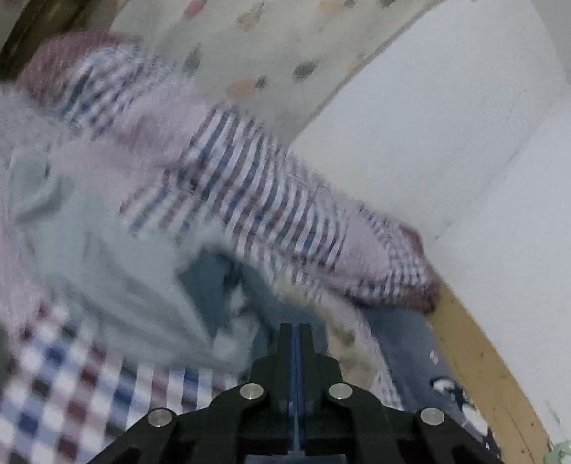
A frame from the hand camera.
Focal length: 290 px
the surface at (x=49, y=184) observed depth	40.5 cm
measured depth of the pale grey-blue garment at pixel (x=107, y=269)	38.7 cm
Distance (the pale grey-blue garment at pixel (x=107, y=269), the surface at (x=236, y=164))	57.2 cm
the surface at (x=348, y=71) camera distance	120.2 cm
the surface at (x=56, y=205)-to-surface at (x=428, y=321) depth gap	85.5 cm
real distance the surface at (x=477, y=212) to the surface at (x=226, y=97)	155.4 cm
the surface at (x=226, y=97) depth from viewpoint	120.1 cm
